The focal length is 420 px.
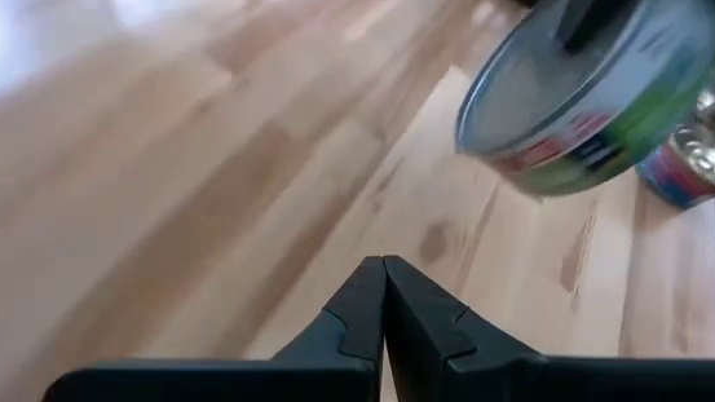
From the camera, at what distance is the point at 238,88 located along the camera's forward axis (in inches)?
12.48

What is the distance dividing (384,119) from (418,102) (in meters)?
0.045

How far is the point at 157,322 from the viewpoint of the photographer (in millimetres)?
216

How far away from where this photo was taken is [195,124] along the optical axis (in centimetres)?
28.7

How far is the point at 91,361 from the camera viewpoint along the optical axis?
0.198 meters

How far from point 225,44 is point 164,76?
2.40 inches

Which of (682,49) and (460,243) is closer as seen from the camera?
(682,49)

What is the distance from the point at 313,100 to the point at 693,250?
1.237ft

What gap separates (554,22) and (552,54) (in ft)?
0.075

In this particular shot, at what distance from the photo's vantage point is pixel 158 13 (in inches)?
12.94

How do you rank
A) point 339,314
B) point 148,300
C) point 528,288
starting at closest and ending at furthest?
point 339,314 → point 148,300 → point 528,288

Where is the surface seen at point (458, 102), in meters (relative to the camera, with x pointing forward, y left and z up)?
(0.395, -0.094, 0.092)

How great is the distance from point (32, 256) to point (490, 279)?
0.281 metres

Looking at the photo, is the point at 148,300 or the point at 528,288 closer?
the point at 148,300

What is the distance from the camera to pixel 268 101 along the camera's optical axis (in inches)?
12.59

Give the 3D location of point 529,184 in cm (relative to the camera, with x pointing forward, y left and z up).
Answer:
(14.8, -6.0, 0.6)

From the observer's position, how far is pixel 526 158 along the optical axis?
140 millimetres

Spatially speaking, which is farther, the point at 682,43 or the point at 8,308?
the point at 8,308

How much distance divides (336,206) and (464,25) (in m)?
0.301

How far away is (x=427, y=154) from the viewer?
346 mm

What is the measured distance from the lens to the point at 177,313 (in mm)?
222

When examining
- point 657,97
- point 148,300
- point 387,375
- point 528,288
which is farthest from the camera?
point 528,288

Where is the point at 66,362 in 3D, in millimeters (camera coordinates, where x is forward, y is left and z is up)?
(194, 139, -77)
